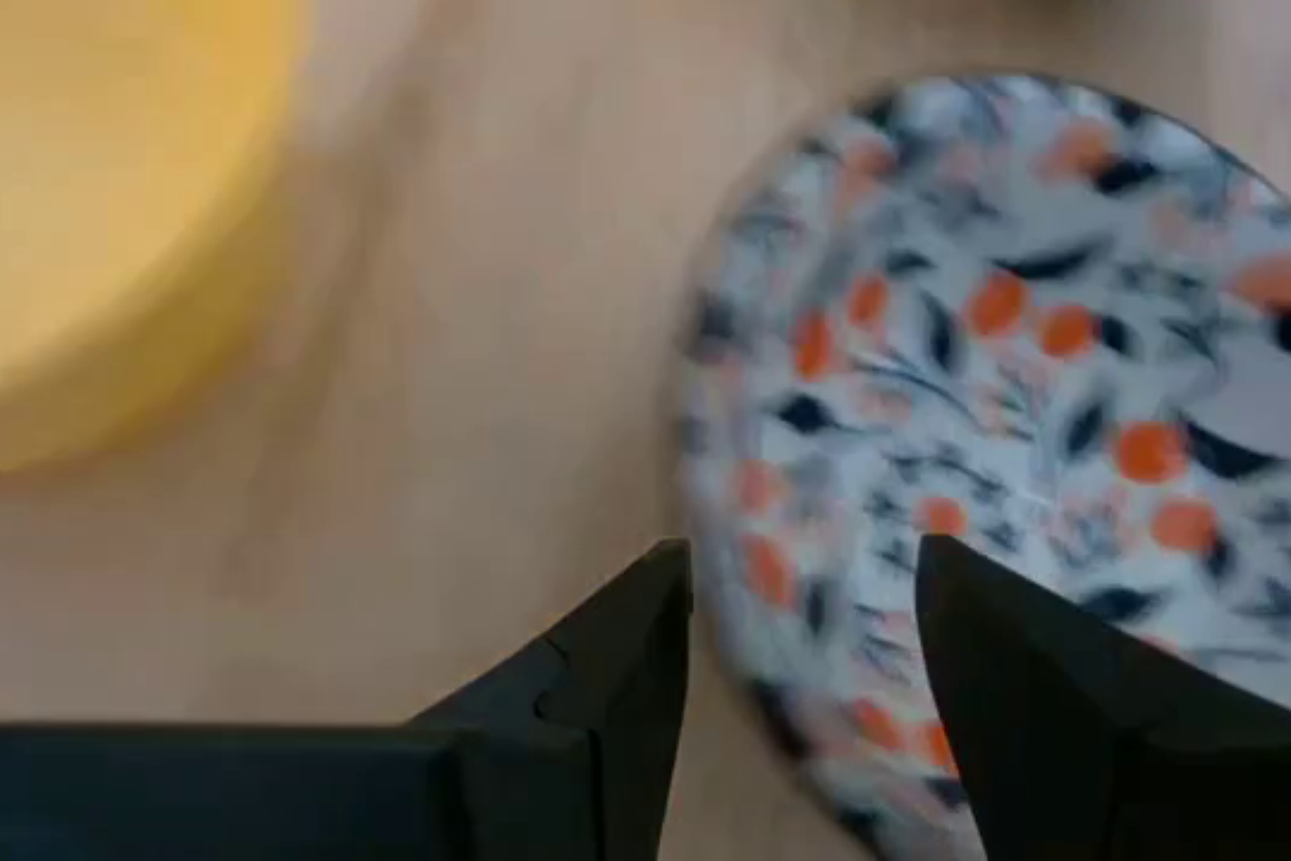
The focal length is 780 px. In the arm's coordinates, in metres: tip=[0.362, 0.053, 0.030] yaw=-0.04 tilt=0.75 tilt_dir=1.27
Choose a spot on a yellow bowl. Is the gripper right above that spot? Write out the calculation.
Yellow bowl: pixel (123, 94)
Spot straight below the gripper: (741, 601)
Error right in the picture ~ -0.111 m
Error up in the picture ~ 0.081 m
Picture right, in the arm's axes = (cos(yaw), sin(yaw)) = (cos(-0.04), sin(-0.04)) = (0.999, -0.040)
Picture up, in the arm's axes = (-sin(yaw), cos(yaw)) = (0.040, 0.999)
Move = error right * picture right + error up * picture up = -0.111 * (0.999, -0.040) + 0.081 * (0.040, 0.999) = (-0.108, 0.085) m
Target = tip + move = (0.362, 0.053) + (-0.108, 0.085) = (0.254, 0.138) m
Distance to move = sqrt((-0.108)**2 + 0.085**2) = 0.137 m
Lined up (within 0.02 m)? 0.137 >= 0.02, so no
